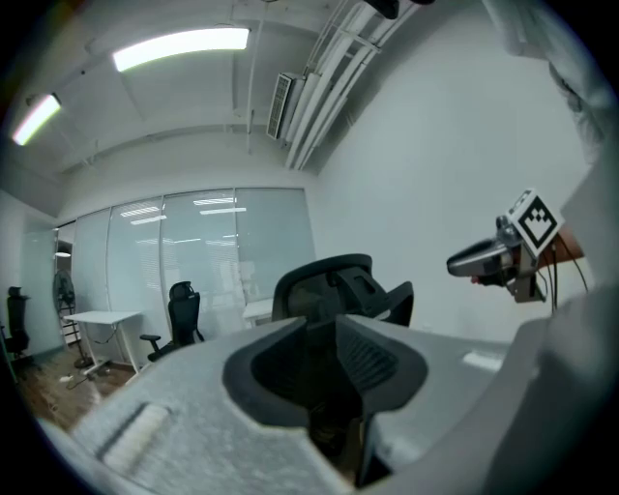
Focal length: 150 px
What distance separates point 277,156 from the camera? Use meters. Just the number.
2.17
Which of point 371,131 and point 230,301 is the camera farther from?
point 230,301
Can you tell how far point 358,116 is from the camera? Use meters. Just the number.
1.31
